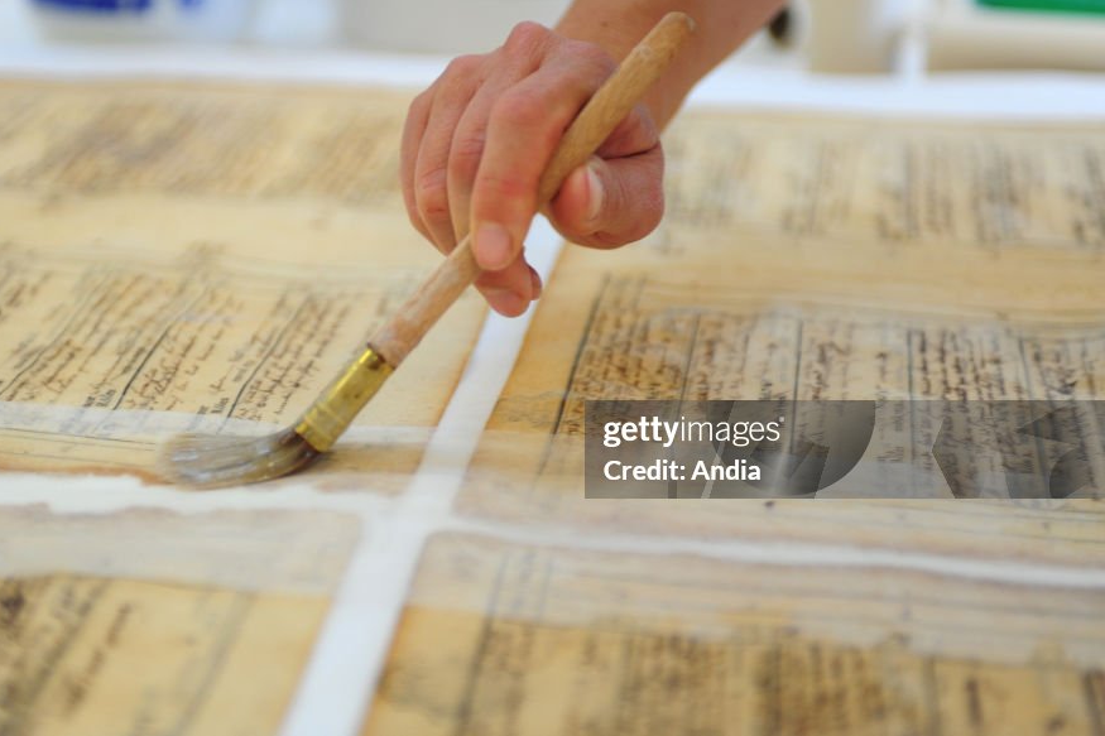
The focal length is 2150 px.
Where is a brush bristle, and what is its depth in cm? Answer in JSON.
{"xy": [234, 458], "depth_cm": 67.2}
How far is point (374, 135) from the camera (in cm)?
97.5
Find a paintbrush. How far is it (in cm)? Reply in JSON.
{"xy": [419, 304], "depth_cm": 66.4}
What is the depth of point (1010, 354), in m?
0.749
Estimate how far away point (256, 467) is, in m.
0.667
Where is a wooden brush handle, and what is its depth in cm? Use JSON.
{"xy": [551, 182], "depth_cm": 66.2}
